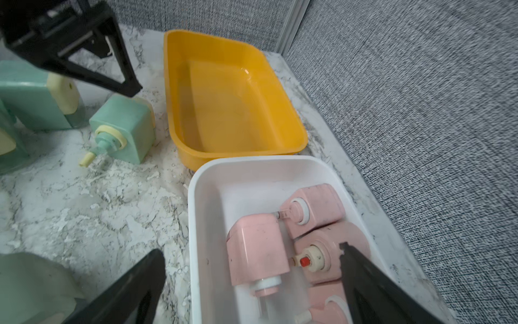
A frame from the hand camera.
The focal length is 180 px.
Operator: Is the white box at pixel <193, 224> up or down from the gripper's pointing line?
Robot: down
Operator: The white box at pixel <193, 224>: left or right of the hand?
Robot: left
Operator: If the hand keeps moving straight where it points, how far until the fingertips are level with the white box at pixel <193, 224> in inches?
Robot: 3.4
